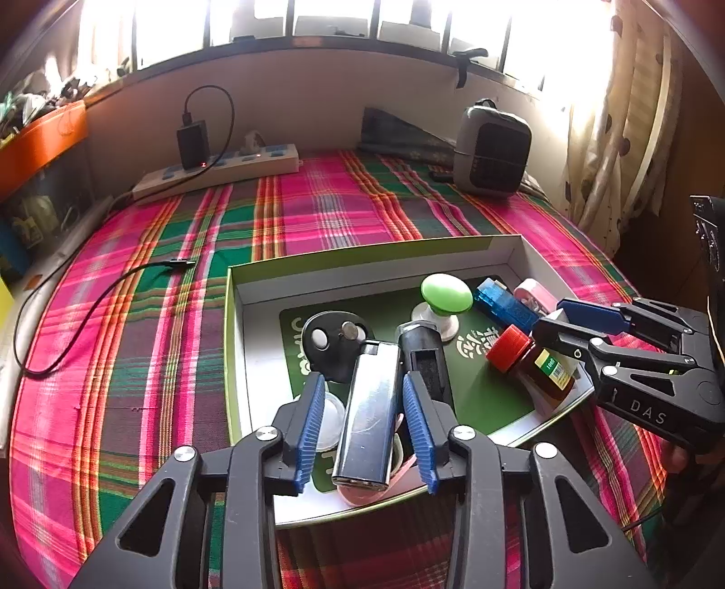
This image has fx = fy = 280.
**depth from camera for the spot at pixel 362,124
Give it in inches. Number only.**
16.4

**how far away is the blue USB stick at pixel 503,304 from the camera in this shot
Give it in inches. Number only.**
7.3

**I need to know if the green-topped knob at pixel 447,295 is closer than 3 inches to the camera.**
nope

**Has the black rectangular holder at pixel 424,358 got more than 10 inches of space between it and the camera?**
nope

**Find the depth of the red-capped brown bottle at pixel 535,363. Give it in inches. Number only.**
5.3

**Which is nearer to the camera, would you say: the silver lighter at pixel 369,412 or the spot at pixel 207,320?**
silver lighter at pixel 369,412

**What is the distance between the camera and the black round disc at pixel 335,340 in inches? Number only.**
5.6

